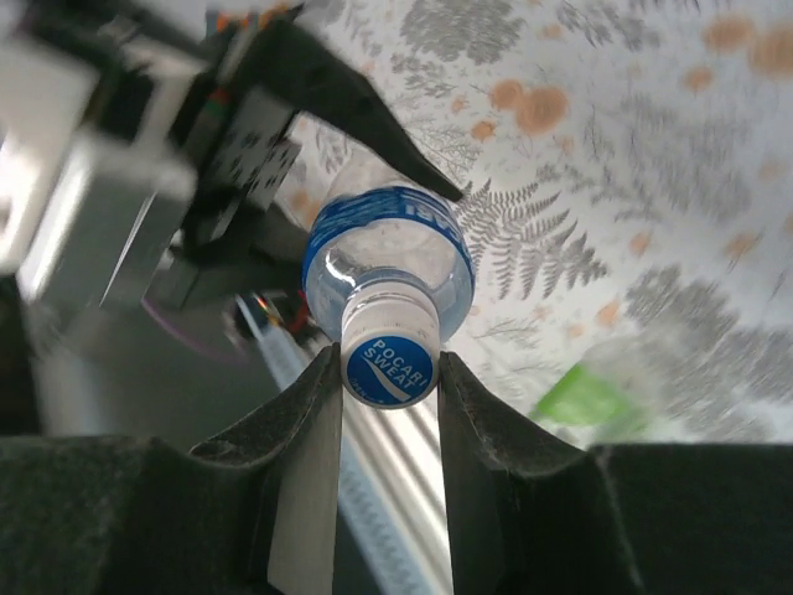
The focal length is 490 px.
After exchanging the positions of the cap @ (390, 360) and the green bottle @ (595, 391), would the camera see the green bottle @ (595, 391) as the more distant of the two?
no
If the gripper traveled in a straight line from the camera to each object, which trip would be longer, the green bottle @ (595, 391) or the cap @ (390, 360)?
the green bottle
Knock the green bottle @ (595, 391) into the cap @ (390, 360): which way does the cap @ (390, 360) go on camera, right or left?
left
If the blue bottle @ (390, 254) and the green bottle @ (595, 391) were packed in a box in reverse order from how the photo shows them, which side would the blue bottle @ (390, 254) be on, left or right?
right
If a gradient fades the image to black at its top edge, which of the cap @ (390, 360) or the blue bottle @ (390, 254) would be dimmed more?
the blue bottle
